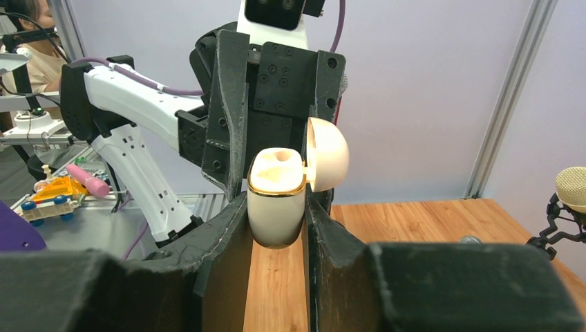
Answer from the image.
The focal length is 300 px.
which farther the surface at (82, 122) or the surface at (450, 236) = The surface at (450, 236)
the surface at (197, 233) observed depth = 9.4 cm
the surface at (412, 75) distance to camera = 72.0 cm
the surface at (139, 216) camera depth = 77.0 cm
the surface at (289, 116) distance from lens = 22.0 cm
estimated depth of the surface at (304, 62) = 21.5 cm
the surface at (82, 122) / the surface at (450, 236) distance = 77.8 cm
